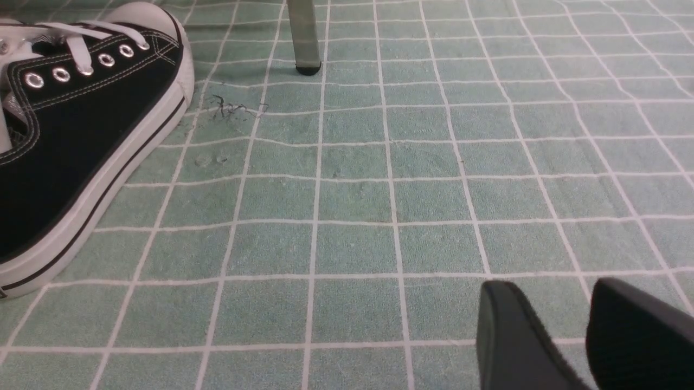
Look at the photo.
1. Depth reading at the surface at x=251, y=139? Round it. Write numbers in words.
thirty-seven centimetres
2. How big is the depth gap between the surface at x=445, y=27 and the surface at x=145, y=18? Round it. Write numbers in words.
ten centimetres
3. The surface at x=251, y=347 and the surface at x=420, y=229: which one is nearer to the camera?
the surface at x=251, y=347
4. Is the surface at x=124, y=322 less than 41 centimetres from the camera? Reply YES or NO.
YES
